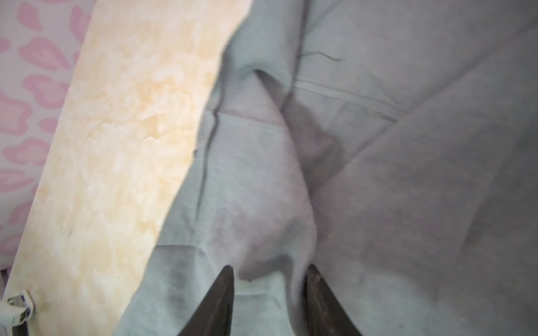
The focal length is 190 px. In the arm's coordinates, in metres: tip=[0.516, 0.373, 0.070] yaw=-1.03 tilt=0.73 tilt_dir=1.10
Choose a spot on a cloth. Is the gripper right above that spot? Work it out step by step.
Cloth: at (365, 167)
Going straight down, the gripper lands at: (294, 250)
Gap right in the image ≈ 0.050 m
Gap up in the image ≈ 0.054 m
Image right, in the arm's axes = (cos(yaw), sin(yaw)) = (cos(-1.03), sin(-1.03)) = (0.515, -0.857)
Image up, in the arm's axes = (-sin(yaw), cos(yaw)) = (0.857, 0.515)
Move = gap right · image right + gap up · image up = 0.050 · (0.515, -0.857) + 0.054 · (0.857, 0.515) = (0.072, -0.015) m
Target = tip + move = (0.516, 0.373) + (0.072, -0.015) = (0.588, 0.358) m
Distance to move = √(0.072² + (-0.015)²) = 0.074 m
Lined up (within 0.02 m)? 0.074 ≥ 0.02, so no
